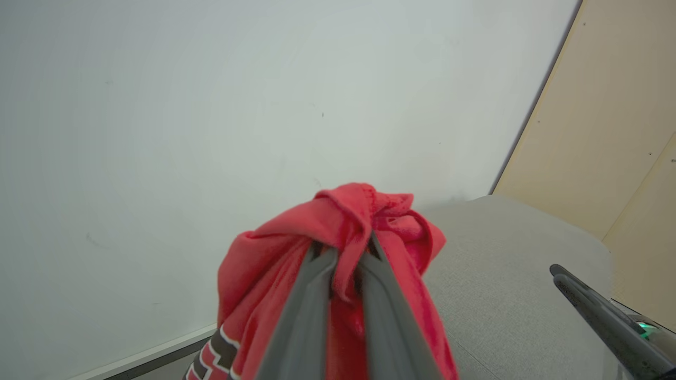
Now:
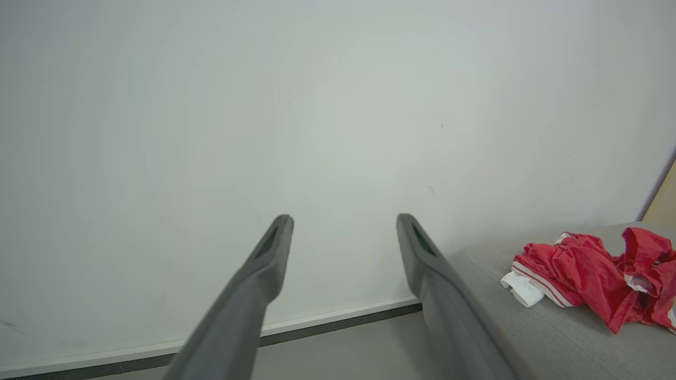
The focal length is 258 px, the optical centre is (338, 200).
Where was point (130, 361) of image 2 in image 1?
out of view
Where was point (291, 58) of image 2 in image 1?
[109, 37]
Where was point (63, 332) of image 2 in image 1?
out of view
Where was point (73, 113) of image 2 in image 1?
out of view
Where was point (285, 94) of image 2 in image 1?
[106, 86]
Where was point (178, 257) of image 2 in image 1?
out of view
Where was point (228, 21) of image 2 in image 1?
out of view
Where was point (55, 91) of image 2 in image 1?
out of view
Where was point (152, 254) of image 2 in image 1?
out of view
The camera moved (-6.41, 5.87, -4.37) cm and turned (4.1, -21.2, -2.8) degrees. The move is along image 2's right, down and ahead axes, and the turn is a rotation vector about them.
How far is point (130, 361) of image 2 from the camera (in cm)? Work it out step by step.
In image 1: out of view, so can't triangulate
Estimated depth: about 55.8 cm
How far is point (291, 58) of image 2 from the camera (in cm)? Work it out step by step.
In image 1: (109, 37)
Lens distortion: too large to triangulate
Estimated depth: about 44.8 cm
